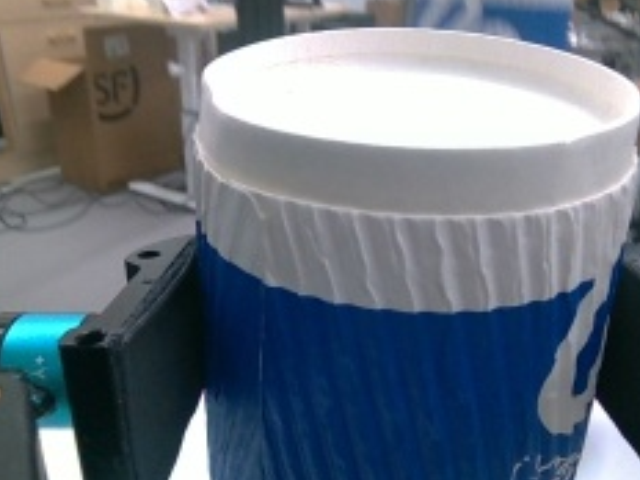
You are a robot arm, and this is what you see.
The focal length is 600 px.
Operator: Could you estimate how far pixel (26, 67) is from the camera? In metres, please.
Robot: 2.50 m.
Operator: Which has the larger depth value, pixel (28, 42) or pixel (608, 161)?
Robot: Pixel (28, 42).
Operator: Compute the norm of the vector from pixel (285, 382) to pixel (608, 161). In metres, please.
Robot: 0.05 m.
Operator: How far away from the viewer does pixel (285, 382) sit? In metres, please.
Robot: 0.07 m.
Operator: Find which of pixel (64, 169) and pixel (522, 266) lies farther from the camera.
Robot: Pixel (64, 169).
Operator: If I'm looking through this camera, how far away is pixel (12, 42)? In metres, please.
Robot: 2.43 m.
